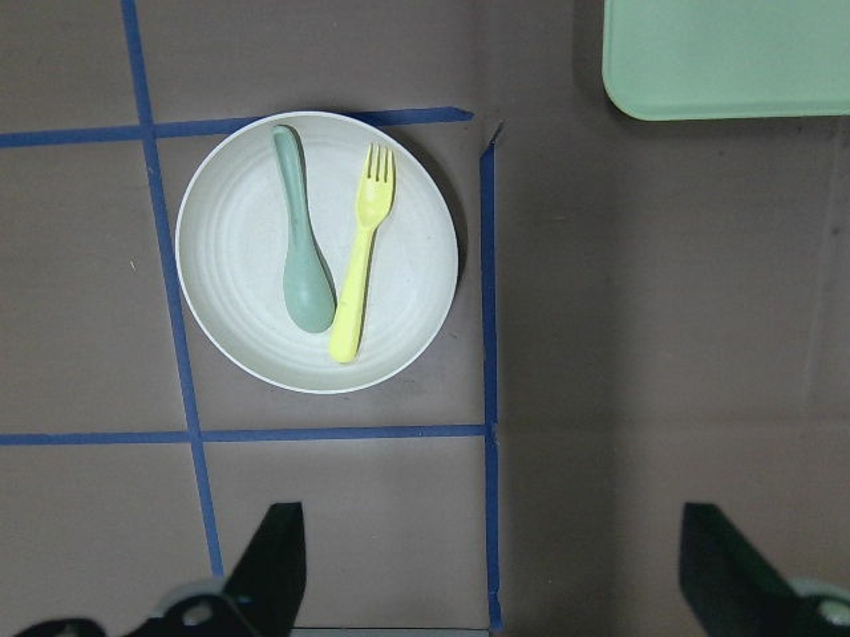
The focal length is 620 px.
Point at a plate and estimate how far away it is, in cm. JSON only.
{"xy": [227, 266], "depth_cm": 46.0}
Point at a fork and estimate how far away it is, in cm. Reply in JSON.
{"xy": [357, 274], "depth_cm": 44.9}
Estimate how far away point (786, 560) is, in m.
0.503
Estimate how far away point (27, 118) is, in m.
0.441
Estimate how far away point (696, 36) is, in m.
0.403
